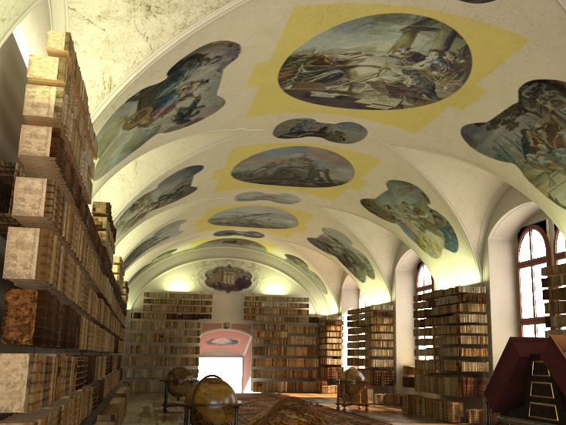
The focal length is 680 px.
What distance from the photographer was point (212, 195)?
23.9 m

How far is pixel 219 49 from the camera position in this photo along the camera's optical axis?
11516mm

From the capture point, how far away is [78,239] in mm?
8872

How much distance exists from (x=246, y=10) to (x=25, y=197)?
17.6 ft

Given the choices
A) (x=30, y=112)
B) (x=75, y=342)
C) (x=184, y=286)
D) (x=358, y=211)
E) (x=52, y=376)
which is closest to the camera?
(x=30, y=112)

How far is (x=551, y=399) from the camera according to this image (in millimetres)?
5981

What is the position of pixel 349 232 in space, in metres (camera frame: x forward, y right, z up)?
(26.83, 2.65, -0.77)

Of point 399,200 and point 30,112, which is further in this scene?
point 399,200

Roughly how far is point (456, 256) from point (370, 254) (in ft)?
21.2

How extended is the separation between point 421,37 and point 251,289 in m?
25.4

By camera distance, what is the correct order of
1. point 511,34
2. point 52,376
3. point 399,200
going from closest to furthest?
1. point 52,376
2. point 511,34
3. point 399,200

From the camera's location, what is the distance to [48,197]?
6329 millimetres

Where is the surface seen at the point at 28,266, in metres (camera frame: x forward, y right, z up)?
(6.18, -2.24, -0.48)

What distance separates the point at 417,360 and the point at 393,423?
386 cm

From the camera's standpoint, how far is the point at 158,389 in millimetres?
33203

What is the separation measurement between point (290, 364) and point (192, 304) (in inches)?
232

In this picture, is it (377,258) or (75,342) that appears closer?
(75,342)

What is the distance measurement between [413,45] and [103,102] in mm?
5768

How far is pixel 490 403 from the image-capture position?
270 inches

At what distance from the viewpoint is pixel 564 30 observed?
36.4 feet

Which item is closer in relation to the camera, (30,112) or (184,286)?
(30,112)

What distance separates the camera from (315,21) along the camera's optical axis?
1157 cm

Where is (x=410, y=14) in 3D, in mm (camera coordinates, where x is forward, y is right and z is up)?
(11527, 2182, 3386)
